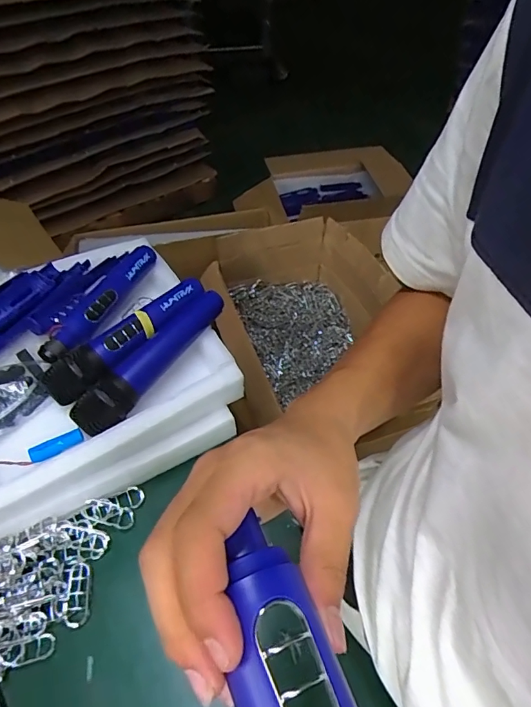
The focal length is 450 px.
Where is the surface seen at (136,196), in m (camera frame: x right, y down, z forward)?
(-0.611, -0.744, 2.115)

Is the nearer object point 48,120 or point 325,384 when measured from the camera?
point 325,384

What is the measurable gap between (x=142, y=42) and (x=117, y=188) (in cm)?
59.4

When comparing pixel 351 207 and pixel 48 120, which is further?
pixel 48 120

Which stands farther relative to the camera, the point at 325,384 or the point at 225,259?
the point at 225,259

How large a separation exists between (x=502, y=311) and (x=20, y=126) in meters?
2.24

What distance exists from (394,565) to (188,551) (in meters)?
0.19

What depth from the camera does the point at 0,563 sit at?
1.392 ft

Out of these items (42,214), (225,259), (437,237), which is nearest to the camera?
(437,237)

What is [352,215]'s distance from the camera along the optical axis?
152.5 centimetres

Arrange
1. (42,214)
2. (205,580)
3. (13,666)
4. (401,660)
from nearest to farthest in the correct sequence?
(205,580) → (401,660) → (13,666) → (42,214)

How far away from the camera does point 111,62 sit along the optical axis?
173.7 centimetres

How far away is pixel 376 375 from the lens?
289mm

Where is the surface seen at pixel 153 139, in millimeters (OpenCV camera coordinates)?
(-503, -958, 2001)

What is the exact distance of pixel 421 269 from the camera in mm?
342

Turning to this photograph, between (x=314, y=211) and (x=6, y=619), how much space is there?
1292mm

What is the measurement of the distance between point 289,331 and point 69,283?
59.9cm

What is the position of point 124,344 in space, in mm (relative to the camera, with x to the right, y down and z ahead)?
(-152, -9, 484)

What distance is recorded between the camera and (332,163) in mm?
1886

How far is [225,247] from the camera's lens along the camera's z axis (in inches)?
39.98

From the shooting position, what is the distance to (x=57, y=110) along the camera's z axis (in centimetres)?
186.4

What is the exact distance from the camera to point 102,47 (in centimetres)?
169.2

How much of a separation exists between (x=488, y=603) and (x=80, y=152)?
84.29 inches
